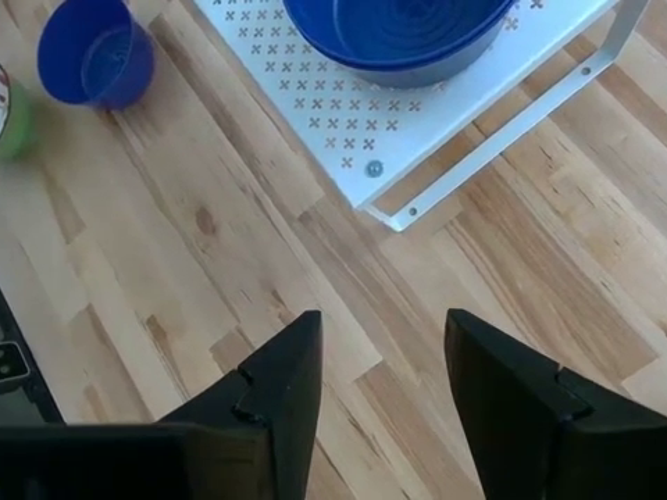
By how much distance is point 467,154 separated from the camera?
0.365 meters

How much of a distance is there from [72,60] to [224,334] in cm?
34.3

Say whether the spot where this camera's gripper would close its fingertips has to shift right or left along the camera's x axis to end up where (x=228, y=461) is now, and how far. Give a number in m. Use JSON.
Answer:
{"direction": "left", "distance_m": 0.024}

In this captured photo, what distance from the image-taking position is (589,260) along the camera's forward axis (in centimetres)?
32.8

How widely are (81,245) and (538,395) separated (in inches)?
20.45

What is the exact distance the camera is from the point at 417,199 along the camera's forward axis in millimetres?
371

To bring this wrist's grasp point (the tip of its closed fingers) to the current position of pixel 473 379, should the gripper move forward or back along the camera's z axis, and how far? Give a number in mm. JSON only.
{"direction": "back", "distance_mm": 24}

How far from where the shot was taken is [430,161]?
37.5 cm

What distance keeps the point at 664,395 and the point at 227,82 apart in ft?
1.488

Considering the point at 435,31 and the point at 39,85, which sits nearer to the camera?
the point at 435,31

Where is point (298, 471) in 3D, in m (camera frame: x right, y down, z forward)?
(-0.006, 0.038, 0.077)

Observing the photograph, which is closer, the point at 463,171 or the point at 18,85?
the point at 463,171

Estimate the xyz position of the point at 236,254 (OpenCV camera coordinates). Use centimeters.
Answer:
(-9.0, 0.5, 42.5)

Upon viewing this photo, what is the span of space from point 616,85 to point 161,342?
45.3 centimetres

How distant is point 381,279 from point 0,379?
388mm

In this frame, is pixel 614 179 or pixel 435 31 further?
pixel 614 179

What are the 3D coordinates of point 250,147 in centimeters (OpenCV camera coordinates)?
(-7.8, -9.7, 43.1)

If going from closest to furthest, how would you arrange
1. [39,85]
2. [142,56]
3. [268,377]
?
[268,377], [142,56], [39,85]

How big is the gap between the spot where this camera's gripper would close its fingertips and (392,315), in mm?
268

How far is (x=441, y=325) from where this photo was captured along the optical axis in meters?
0.359

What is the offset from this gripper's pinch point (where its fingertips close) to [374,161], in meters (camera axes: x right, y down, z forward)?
(0.009, -0.067, 0.137)

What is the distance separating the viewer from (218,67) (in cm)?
45.2

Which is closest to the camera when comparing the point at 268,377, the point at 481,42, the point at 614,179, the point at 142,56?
the point at 268,377

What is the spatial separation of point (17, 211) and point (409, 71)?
0.509 m

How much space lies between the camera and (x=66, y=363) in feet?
1.567

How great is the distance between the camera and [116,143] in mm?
485

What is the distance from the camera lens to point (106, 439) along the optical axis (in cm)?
3.5
